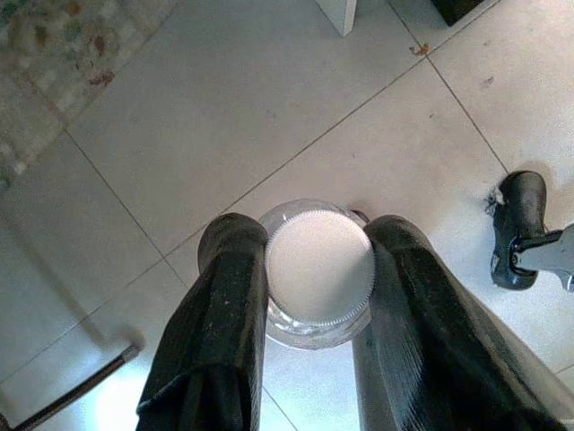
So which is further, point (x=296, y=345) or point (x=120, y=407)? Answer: That's point (x=120, y=407).
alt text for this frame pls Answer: Top-down view of two black gripper fingers around a clear container with a white lid, above a pale tiled floor.
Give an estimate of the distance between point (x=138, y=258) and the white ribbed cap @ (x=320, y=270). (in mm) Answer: Straight line: 728 mm.
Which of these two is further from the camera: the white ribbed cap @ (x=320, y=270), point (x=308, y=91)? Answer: I'd go with point (x=308, y=91).
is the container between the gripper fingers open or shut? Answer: It's shut, with its lid on.
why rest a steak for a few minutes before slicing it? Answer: Resting lets the juices settle and thicken, so less runs out when you cut it.
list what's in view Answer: Two dark gripper fingers, a clear container with a white lid, pale floor tiles, part of a patterned mat or rug, a black-footed leg on the right, a thin dark rod at lower left, and bits of other furniture at the top edge.
